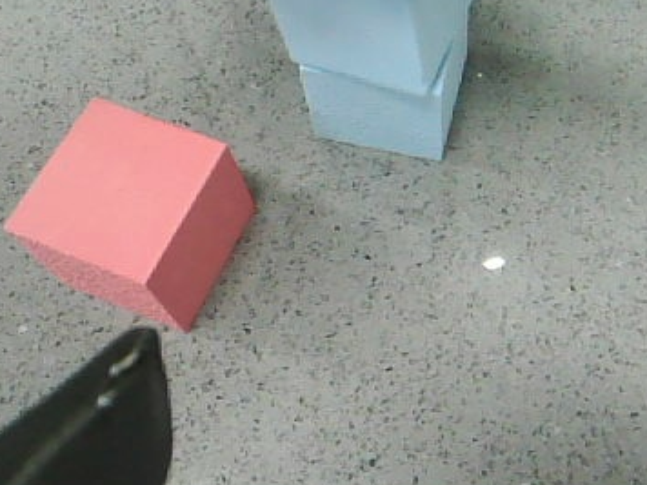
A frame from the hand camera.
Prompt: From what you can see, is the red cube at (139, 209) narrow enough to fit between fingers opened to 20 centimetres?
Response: Yep.

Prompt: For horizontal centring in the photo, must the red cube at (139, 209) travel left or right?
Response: Right.

